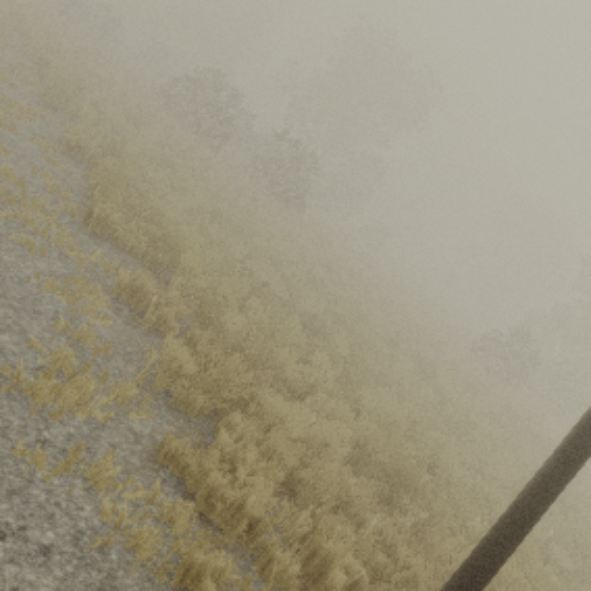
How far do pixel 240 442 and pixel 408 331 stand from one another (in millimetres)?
14739

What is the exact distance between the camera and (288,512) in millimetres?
6677

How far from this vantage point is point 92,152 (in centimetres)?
1351

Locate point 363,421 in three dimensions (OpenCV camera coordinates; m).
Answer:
(1.11, 1.89, 10.45)

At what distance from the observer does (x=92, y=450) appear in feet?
18.0

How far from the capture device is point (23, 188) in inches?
379

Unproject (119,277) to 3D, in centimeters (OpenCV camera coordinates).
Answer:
(-202, -26, 839)

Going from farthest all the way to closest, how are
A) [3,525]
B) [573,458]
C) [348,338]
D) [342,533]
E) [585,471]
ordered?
[585,471] > [348,338] > [342,533] > [573,458] > [3,525]

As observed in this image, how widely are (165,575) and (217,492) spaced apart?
1.07 meters

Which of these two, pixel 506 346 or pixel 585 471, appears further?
pixel 506 346

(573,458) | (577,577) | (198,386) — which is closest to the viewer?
(573,458)

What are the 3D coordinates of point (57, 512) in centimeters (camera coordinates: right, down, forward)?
(-145, 134, 467)

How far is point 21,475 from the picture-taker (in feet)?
15.5

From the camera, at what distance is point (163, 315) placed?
8.44 meters

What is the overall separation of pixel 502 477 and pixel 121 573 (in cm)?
927

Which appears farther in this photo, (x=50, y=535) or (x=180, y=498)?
(x=180, y=498)

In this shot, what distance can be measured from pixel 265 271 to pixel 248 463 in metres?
7.75

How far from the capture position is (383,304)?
75.7 ft

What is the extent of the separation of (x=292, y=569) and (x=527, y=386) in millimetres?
31759

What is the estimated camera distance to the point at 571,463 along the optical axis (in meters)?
5.89

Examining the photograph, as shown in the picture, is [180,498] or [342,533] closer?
[180,498]

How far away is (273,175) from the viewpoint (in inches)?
1177
